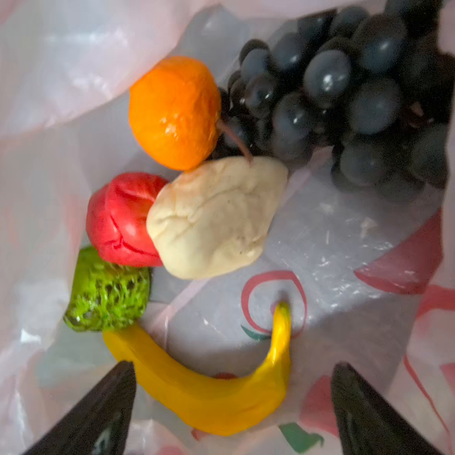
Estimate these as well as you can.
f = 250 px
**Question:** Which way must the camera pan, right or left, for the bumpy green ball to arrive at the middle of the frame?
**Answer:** left

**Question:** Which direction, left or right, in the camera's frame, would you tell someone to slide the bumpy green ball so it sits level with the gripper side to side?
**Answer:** right

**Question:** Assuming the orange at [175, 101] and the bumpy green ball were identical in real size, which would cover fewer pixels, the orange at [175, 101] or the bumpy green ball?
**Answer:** the bumpy green ball

